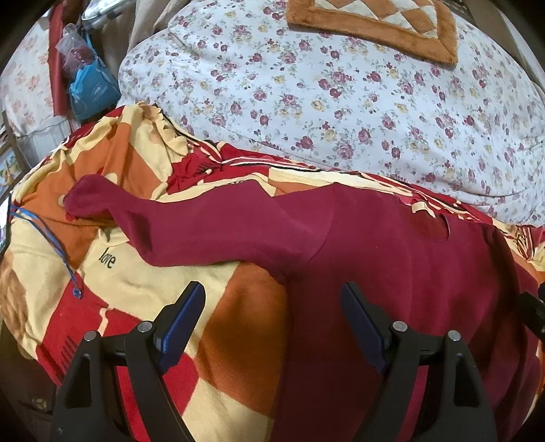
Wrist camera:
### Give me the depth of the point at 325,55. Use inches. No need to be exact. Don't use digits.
twelve inches

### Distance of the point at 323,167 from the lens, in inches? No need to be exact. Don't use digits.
fifteen inches

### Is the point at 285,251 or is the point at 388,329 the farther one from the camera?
the point at 285,251

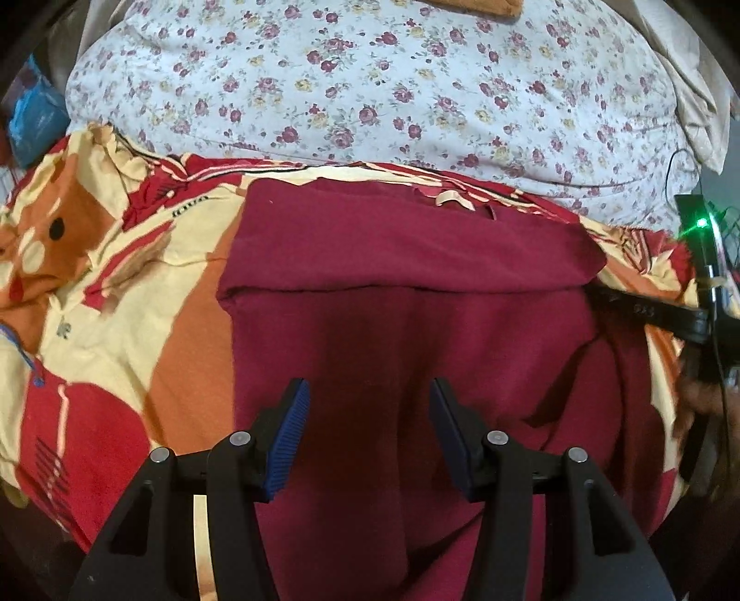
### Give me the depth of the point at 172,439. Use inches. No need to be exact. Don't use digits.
five inches

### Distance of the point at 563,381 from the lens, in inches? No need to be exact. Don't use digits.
six inches

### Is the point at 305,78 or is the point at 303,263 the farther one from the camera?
the point at 305,78

